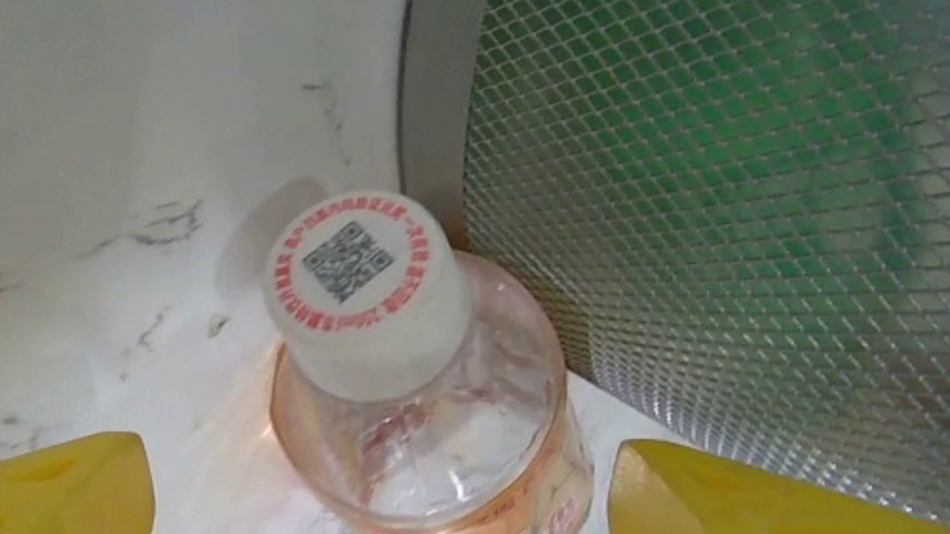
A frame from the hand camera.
Question: What 3D move in camera directions (left/right, up/down, forward/back) takes the round white cap at (365, 287) to the position of the bottle at (420, 407)? Answer in cm.
Answer: Right 0.9 centimeters, then down 2.1 centimeters, then forward 1.4 centimeters

Question: Robot gripper fingers open to 1.6 centimeters: is the round white cap at (365, 287) narrow enough to fit between them? Yes or no?
Answer: No

